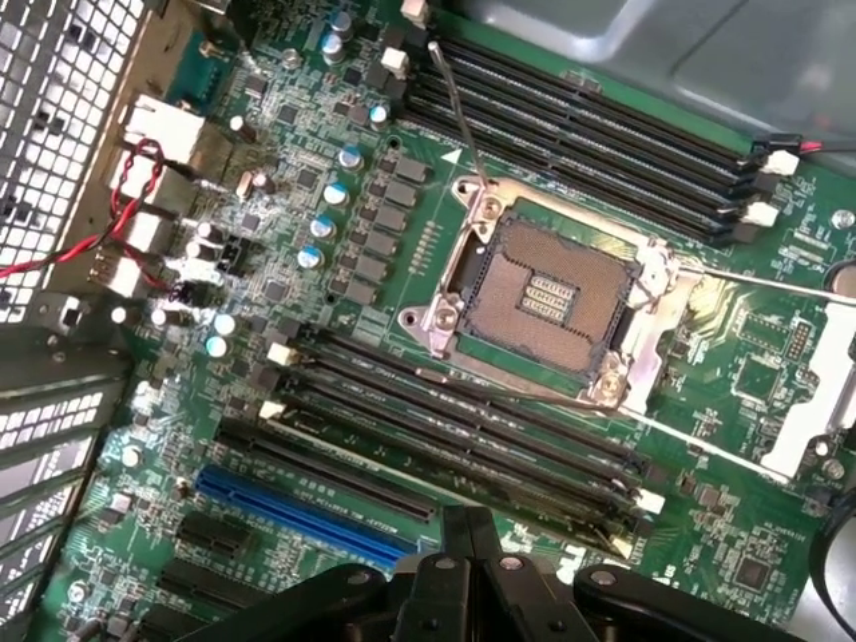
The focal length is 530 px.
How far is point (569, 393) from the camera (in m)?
0.21
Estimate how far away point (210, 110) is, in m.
0.21
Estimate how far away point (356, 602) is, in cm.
9.0
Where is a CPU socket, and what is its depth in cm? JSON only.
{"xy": [583, 310], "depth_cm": 20.9}
